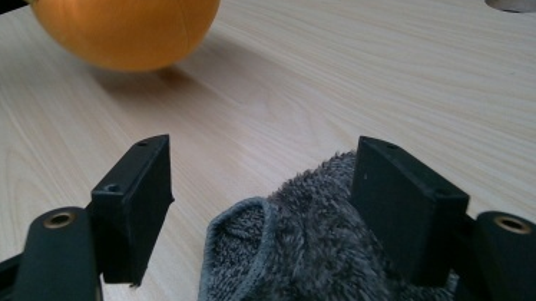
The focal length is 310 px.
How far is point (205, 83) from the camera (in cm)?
27.6
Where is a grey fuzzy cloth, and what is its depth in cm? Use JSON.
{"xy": [294, 252], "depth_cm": 14.3}
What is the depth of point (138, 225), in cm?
7.2
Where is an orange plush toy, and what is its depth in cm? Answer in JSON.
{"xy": [125, 12], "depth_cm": 20.0}
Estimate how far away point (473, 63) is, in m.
0.25
